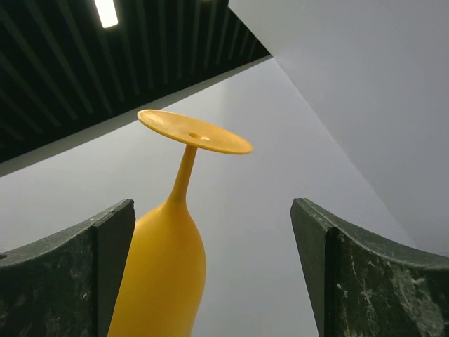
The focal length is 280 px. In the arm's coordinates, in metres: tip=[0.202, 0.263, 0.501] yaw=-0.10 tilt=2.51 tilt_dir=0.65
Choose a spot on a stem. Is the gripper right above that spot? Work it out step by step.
Stem: at (178, 193)
Going straight down, the gripper lands at: (213, 203)
Error right in the picture ≈ -0.016 m
Error up in the picture ≈ 0.040 m
Picture right, in the arm's axes = (cos(yaw), sin(yaw)) = (cos(-0.10), sin(-0.10)) = (0.995, -0.100)
Picture up, in the arm's axes = (-sin(yaw), cos(yaw)) = (0.100, 0.995)
Move = error right × picture right + error up × picture up = -0.016 × (0.995, -0.100) + 0.040 × (0.100, 0.995) = (-0.012, 0.041) m
Goal = tip + move = (0.202, 0.263) + (-0.012, 0.041) = (0.190, 0.304) m
Length of the move = √((-0.012)² + 0.041²) = 0.043 m
Lined up (within 0.02 m)? 0.043 ≥ 0.02, so no
